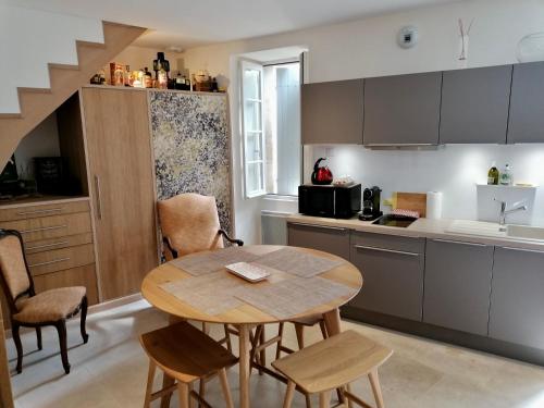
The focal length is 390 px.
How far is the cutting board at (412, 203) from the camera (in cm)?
341.6
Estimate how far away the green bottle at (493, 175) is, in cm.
301.6
